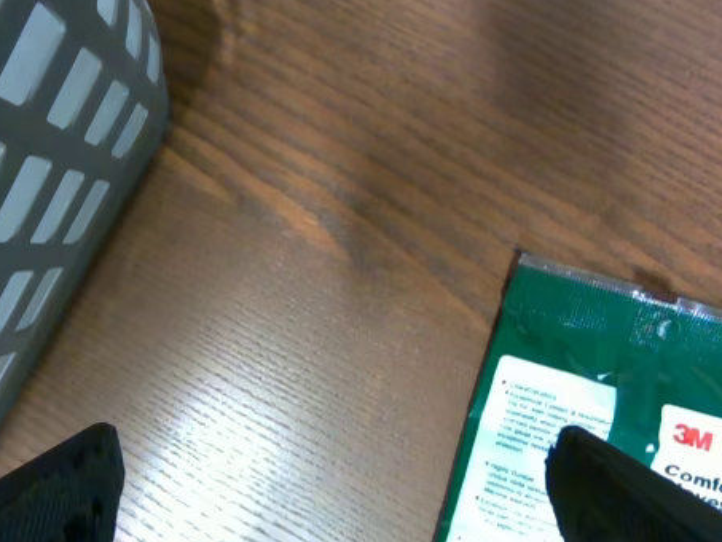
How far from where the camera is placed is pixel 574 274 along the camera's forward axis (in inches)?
9.14

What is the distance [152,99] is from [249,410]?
13.7cm

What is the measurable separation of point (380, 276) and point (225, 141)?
0.308 feet

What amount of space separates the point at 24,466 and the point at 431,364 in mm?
180

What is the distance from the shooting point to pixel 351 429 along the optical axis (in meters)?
0.231

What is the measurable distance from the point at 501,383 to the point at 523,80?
0.443 feet

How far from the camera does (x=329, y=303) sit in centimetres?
23.3

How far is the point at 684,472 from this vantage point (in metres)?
0.218

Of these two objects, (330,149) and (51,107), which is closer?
(51,107)

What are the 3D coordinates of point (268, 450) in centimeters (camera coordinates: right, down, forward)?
(-4.2, 8.1, 23.1)

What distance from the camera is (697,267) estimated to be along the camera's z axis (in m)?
0.235

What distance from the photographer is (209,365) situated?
231 mm

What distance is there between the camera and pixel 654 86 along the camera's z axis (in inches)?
9.35

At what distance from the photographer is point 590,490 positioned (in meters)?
0.083

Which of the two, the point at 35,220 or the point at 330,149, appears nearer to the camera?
the point at 35,220

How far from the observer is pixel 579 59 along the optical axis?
9.35 inches

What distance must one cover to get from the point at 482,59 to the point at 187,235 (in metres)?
0.156

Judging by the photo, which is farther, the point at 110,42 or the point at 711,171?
the point at 711,171

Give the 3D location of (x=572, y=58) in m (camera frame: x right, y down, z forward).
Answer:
(0.095, -0.096, 0.238)

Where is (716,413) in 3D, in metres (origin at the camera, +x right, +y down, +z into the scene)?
(0.147, 0.059, 0.221)

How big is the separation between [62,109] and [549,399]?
0.207m
